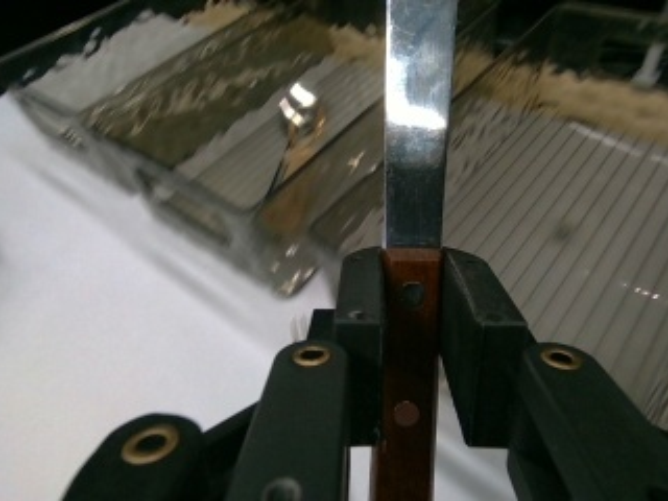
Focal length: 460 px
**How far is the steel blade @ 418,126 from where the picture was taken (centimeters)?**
about 8.6 centimeters

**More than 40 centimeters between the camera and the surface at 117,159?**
nope

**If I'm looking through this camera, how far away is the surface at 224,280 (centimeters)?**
about 29.4 centimeters

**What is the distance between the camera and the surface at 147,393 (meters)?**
about 0.254 meters

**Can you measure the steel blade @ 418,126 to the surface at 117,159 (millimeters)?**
about 263 millimeters

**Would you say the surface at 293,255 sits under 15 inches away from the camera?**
yep

